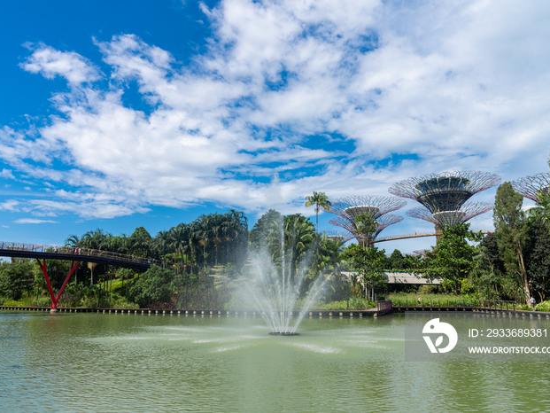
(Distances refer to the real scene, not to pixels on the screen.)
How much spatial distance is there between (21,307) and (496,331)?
216 feet

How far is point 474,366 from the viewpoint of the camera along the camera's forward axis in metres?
16.0

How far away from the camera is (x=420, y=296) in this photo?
62.5 metres

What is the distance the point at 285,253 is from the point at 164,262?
2453 centimetres

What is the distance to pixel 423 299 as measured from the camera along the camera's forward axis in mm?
57762

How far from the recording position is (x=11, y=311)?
5630 cm

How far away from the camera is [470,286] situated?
55.0 m

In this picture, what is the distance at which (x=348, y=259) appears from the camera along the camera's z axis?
50.5 m

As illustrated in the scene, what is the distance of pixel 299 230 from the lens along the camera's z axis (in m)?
52.9

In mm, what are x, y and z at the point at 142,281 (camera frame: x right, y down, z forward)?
(-19635, 11085, 54939)

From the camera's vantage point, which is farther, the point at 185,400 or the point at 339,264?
the point at 339,264

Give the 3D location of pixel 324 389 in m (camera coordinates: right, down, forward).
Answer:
(1.59, 5.89, 12.12)

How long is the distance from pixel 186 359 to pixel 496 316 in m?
38.3

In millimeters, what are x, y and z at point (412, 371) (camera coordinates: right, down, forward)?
(5366, 6480, 14868)

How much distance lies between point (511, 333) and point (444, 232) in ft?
128

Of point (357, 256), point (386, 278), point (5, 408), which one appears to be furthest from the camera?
point (386, 278)

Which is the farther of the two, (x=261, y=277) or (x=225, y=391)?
(x=261, y=277)

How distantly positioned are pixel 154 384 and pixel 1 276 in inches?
2879

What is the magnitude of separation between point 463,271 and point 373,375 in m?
51.7

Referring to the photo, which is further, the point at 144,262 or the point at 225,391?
the point at 144,262

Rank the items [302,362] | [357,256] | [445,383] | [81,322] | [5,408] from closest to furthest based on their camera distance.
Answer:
[5,408] → [445,383] → [302,362] → [81,322] → [357,256]

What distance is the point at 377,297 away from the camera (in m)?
53.9

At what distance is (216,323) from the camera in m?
37.2
